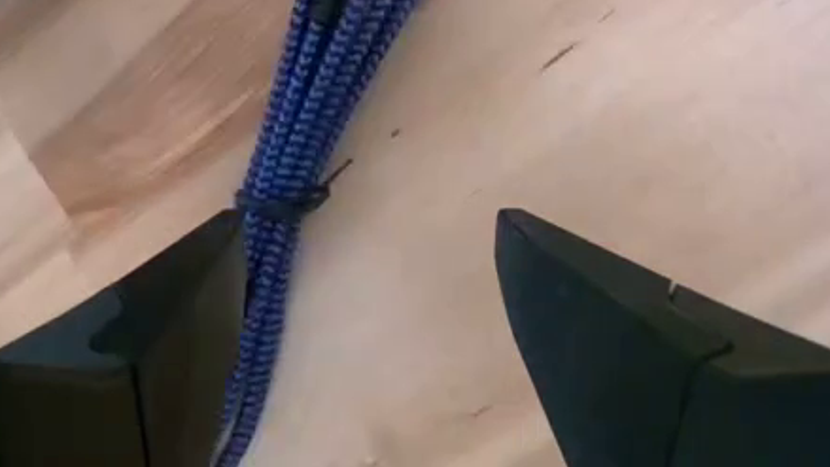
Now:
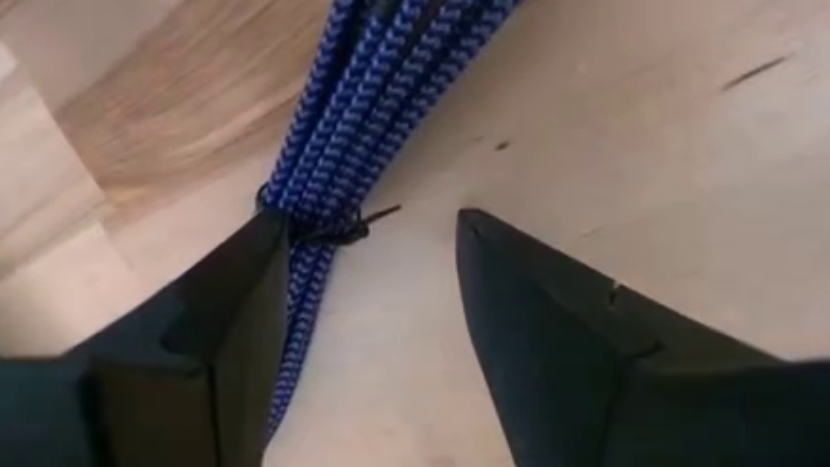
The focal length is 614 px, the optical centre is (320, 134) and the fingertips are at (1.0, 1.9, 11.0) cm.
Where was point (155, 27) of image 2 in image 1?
[117, 72]
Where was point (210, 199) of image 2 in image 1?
[166, 211]
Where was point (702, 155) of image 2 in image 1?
[533, 120]
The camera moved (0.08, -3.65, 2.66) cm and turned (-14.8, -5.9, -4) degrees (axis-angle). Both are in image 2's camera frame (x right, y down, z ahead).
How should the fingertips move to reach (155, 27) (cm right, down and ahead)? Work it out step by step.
Same point in image 1: (117, 72)
Lens distortion: small
Without the rotation = (117, 72) rotated by (14.8, 5.9, 4) degrees = (185, -105)
Parallax in y = -105 − 27 = -132 px
Pixels from centre = -105 − 134 = -239 px
Depth = (focal length × move down − pixels from centre × move ahead) ÷ parallax = (614 × (-3.65) − (-239) × 2.66) ÷ (-132) = (-2241.1 − (-635.74)) ÷ (-132) = -1605.36 ÷ (-132) = 12.2 cm
Right of the camera = (x − centre x) × depth ÷ focal length = (155 − 320) × 12.2 ÷ 614 = -3.3 cm
Down from the camera = (y − centre y) × depth ÷ focal length = (27 − 134) × 12.2 ÷ 614 = -2.1 cm
From the fingertips = (right, down, depth) − fingertips = (-3.3, -2.1, 12.2) − (1.0, 1.9, 11.0) = (-4.3, -4.0, 1.2) cm
Is that point where the fingertips would close? no
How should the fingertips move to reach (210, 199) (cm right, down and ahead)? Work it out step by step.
Same point in image 1: (166, 211)
Lens distortion: small
Without the rotation = (166, 211) rotated by (14.8, 5.9, 4) degrees = (232, 43)
Parallax in y = 43 − 199 = -156 px
Pixels from centre = 43 − 134 = -91 px
Depth = (focal length × move down − pixels from centre × move ahead) ÷ parallax = (614 × (-3.65) − (-91) × 2.66) ÷ (-156) = (-2241.1 − (-242.06)) ÷ (-156) = -1999.04 ÷ (-156) = 12.8 cm
Right of the camera = (x − centre x) × depth ÷ focal length = (210 − 320) × 12.8 ÷ 614 = -2.3 cm
Down from the camera = (y − centre y) × depth ÷ focal length = (199 − 134) × 12.8 ÷ 614 = 1.4 cm
From the fingertips = (right, down, depth) − fingertips = (-2.3, 1.4, 12.8) − (1.0, 1.9, 11.0) = (-3.3, -0.5, 1.8) cm
Is that point where the fingertips would close? no
